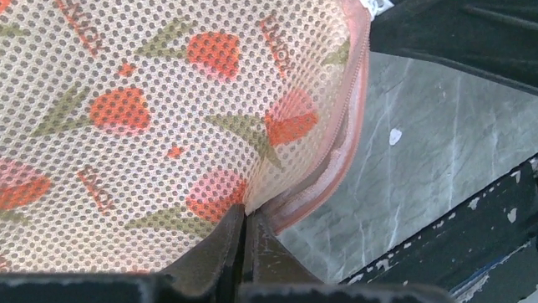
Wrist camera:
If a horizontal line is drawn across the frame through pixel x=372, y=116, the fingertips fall below it.
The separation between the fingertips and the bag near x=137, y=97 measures 2.5 inches.
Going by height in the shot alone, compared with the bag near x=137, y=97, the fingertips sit lower.
